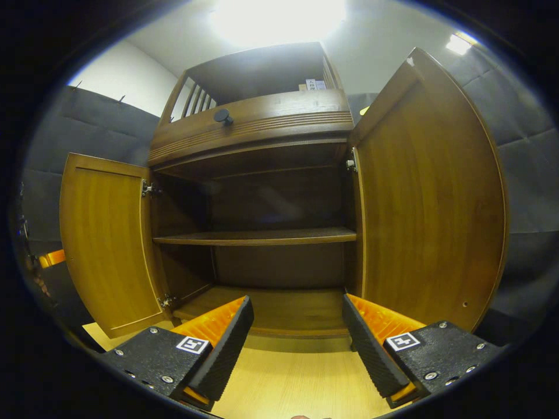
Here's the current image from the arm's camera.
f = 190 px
Input: What distance separates point (265, 304) from point (179, 294) (inches)? No need to be exact. Reply in plain English.
Output: It comes to 11 inches.
Input: Is point (390, 314) more remote from the camera than the round dark knob?
Output: no
Input: Give me the depth of point (162, 249). In inches, please. No need to be exact. Reply in plain English.
Output: 19 inches.
Input: Point to the brown wooden shoe cabinet, then give the depth in inches.
Output: (248, 124), 15 inches
